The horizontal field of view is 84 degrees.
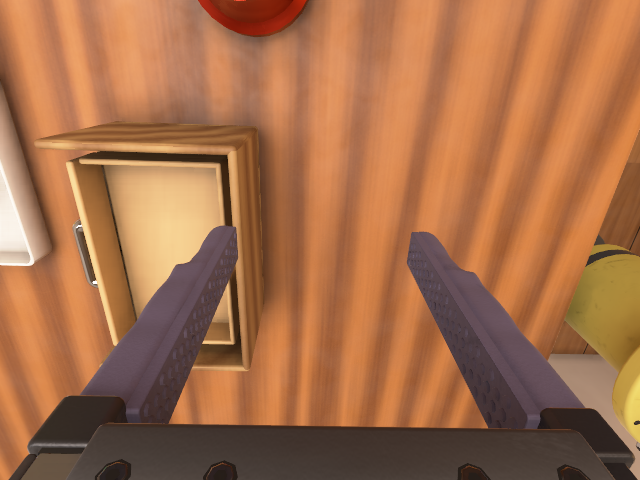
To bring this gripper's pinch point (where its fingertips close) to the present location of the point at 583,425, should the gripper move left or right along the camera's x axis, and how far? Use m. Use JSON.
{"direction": "right", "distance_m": 0.051}

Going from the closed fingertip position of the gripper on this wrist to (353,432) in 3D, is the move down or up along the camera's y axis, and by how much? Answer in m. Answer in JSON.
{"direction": "down", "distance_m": 0.029}

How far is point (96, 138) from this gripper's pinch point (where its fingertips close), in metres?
0.16

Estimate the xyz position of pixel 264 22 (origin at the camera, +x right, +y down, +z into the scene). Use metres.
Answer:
(-0.039, -0.154, 0.251)

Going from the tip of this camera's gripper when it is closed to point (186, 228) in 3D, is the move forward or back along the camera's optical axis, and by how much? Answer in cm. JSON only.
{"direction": "forward", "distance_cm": 11.1}

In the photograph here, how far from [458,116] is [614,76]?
0.412 ft

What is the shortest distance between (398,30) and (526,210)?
0.653 ft

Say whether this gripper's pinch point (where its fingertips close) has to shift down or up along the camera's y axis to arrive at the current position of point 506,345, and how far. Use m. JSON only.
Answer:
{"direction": "down", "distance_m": 0.025}

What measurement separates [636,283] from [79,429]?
1.561 feet

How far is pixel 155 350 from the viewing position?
0.09 metres

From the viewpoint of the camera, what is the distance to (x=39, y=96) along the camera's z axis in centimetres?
28.7

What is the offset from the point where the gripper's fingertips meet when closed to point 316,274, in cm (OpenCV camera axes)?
(-0.5, 3.3, 19.2)

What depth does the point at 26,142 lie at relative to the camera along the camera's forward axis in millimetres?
302

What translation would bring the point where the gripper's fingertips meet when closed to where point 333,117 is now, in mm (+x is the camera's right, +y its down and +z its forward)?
(10, -105, 129)

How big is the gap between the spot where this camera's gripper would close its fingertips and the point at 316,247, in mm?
180

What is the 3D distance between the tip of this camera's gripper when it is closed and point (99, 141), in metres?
0.15

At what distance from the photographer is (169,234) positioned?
0.28m

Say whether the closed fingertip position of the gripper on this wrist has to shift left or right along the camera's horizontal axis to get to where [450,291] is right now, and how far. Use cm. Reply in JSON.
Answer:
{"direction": "right", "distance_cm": 4.2}

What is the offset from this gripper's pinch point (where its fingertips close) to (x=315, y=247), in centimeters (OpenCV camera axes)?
(-0.6, 0.5, 18.0)

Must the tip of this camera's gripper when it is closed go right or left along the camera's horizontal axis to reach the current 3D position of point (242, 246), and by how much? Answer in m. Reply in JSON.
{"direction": "left", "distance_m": 0.055}
